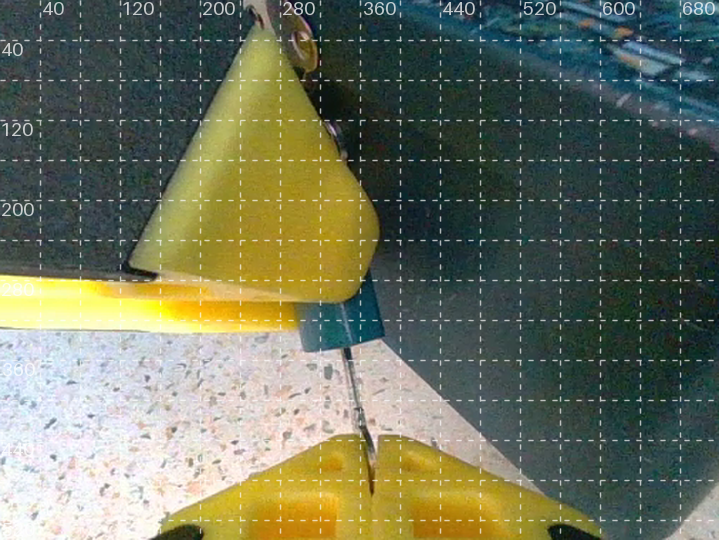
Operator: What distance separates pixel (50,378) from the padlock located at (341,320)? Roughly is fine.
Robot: 15 cm
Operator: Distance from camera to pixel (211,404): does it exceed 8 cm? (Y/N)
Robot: Y
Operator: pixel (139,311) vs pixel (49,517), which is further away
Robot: Pixel (49,517)
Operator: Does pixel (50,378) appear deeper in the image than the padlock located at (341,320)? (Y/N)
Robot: Y
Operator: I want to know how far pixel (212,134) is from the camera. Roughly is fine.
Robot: 7 cm
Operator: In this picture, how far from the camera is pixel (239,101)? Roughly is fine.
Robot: 7 cm
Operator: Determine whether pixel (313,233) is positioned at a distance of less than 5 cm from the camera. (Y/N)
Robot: N
